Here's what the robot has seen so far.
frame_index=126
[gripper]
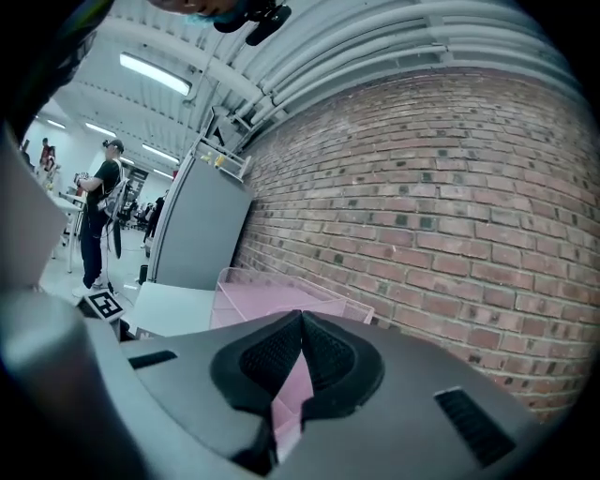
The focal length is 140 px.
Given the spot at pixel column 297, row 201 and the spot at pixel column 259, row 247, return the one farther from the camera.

The spot at pixel column 259, row 247

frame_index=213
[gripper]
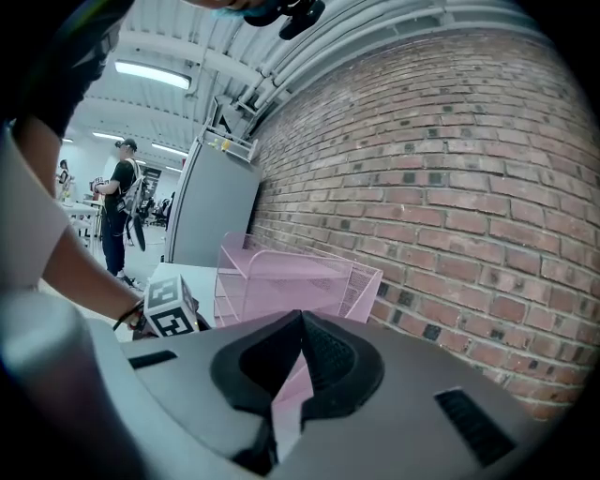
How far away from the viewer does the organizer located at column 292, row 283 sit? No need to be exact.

0.26 metres

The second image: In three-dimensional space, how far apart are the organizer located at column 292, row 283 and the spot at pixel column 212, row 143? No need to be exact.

1.33 metres

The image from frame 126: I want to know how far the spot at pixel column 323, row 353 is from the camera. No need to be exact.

0.08 metres

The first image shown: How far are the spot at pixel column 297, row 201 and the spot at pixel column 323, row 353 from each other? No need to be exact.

0.76 metres

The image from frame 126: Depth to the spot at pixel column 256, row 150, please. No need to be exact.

1.63 metres

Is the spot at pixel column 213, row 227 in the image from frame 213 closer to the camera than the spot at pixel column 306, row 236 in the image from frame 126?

Nope

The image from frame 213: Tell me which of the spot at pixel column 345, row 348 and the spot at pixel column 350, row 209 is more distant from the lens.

The spot at pixel column 350, row 209

